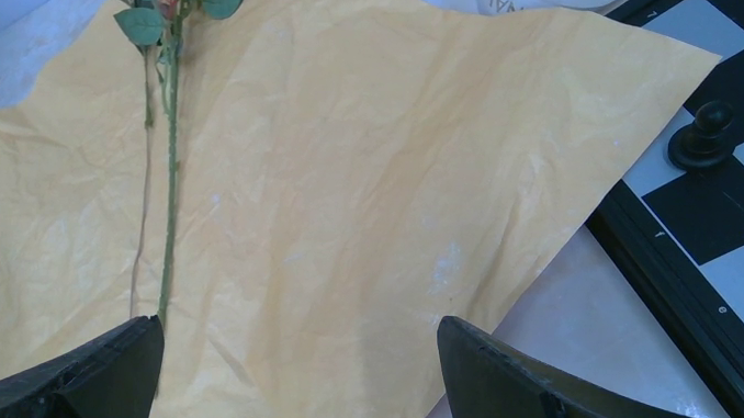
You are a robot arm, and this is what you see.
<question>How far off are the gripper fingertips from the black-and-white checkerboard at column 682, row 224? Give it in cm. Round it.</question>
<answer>That's about 16 cm.</answer>
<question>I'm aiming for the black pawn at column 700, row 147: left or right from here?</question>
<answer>Right, that's it.</answer>
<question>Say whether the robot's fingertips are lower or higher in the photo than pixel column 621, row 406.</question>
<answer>The robot's fingertips are higher in the photo.</answer>
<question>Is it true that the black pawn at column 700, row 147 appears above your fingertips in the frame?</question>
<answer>Yes.</answer>
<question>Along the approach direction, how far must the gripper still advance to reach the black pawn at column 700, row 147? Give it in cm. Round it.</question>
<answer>Approx. 7 cm.</answer>
